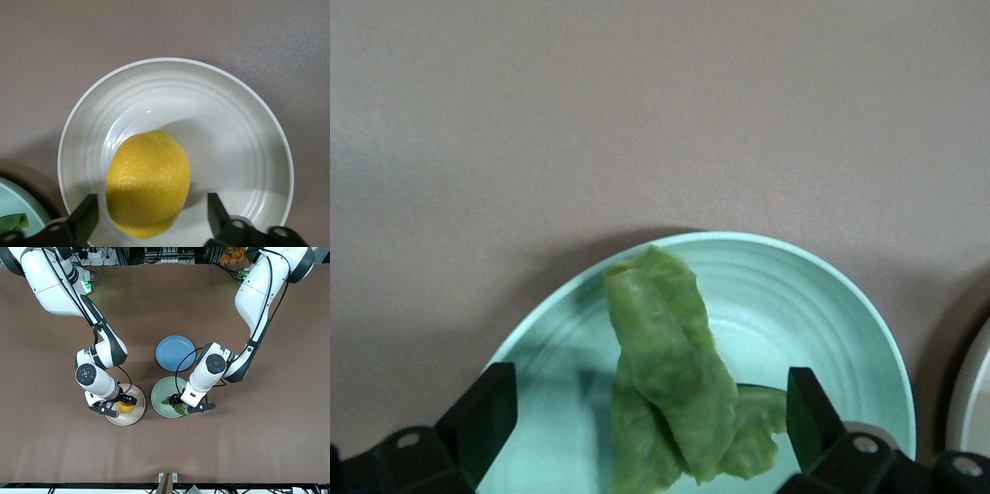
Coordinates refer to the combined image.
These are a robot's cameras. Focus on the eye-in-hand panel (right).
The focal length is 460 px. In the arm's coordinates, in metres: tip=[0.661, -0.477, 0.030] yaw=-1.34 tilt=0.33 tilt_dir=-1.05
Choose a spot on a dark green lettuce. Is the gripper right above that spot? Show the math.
Dark green lettuce: pixel (667, 376)
Spot straight below the gripper: (652, 388)
Offset right in the picture ≈ 0.005 m
Offset up in the picture ≈ 0.005 m
Picture right, in the arm's axes = (cos(yaw), sin(yaw)) = (cos(-1.34), sin(-1.34)) = (0.229, -0.973)
Picture up, in the arm's axes = (-sin(yaw), cos(yaw)) = (0.973, 0.229)
Move = offset right · picture right + offset up · picture up = 0.005 · (0.229, -0.973) + 0.005 · (0.973, 0.229) = (0.006, -0.004) m
Goal = tip + move = (0.661, -0.477) + (0.006, -0.004) = (0.667, -0.481) m
Length of the move = √(0.006² + (-0.004)²) = 0.007 m
Lined up (within 0.02 m)? 0.007 < 0.02, so yes
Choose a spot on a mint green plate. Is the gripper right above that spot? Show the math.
Mint green plate: pixel (810, 305)
Spot straight below the gripper: (652, 388)
Offset right in the picture ≈ 0.078 m
Offset up in the picture ≈ 0.021 m
Picture right, in the arm's axes = (cos(yaw), sin(yaw)) = (cos(-1.34), sin(-1.34)) = (0.229, -0.973)
Picture up, in the arm's axes = (-sin(yaw), cos(yaw)) = (0.973, 0.229)
Move = offset right · picture right + offset up · picture up = 0.078 · (0.229, -0.973) + 0.021 · (0.973, 0.229) = (0.038, -0.071) m
Goal = tip + move = (0.661, -0.477) + (0.038, -0.071) = (0.699, -0.548) m
Length of the move = √(0.038² + (-0.071)²) = 0.081 m
Lined up (within 0.02 m)? 0.081 ≥ 0.02, so no
